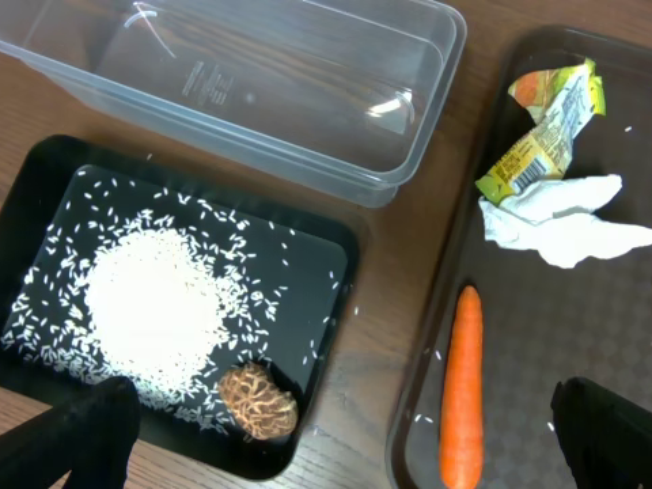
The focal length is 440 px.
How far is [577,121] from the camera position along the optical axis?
33.8 centimetres

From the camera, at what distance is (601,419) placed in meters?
0.078

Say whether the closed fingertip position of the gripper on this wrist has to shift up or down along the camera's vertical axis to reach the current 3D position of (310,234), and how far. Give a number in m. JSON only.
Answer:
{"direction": "up", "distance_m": 0.042}

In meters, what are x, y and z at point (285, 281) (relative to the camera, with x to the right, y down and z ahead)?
(-0.031, 0.030, 0.353)

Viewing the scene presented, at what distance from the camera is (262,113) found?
0.384m

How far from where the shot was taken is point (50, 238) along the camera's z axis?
0.377m

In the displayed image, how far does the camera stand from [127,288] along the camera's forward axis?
0.362m

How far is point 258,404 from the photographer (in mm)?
314

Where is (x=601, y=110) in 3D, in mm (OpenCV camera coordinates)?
(222, -108, 342)

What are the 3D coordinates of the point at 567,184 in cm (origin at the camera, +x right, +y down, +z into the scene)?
(17.7, -4.4, 31.3)

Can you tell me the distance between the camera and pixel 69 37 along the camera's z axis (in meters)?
0.413

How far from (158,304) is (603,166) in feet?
1.242

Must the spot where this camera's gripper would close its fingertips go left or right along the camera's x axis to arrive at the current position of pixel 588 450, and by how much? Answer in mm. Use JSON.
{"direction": "right", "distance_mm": 46}

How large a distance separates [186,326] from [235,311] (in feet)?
0.131

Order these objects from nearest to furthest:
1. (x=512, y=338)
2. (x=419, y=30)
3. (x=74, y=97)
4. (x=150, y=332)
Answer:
(x=419, y=30) → (x=512, y=338) → (x=150, y=332) → (x=74, y=97)

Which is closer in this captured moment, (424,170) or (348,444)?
(348,444)

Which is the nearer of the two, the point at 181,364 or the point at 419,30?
the point at 419,30

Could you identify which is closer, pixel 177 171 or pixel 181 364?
pixel 181 364

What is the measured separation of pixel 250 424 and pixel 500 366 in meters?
0.189

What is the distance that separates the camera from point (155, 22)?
0.415m

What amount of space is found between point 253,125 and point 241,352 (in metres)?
0.189

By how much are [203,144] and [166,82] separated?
81 mm

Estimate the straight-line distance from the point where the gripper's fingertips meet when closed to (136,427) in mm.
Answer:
47

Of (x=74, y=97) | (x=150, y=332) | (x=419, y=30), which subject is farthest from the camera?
(x=74, y=97)

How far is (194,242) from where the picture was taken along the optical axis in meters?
0.366

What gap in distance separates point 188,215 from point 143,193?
0.044 metres

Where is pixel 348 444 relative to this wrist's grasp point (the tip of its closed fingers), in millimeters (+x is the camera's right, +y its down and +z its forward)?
(13, 115, 232)
